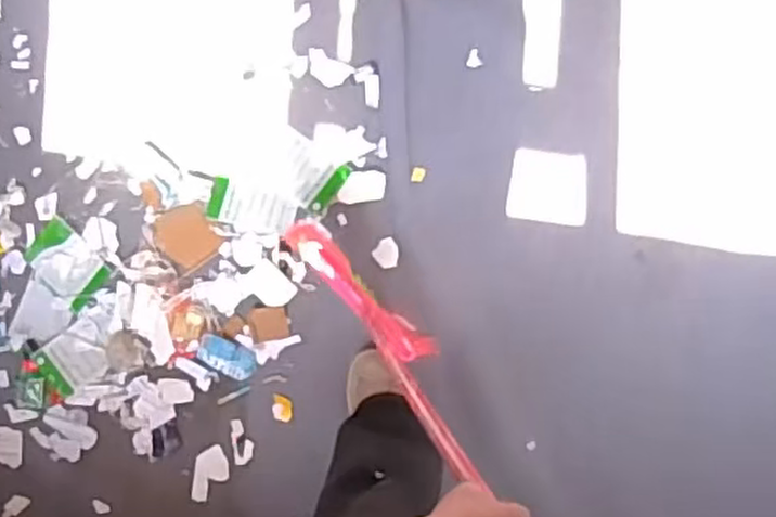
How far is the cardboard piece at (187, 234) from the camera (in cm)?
163.3
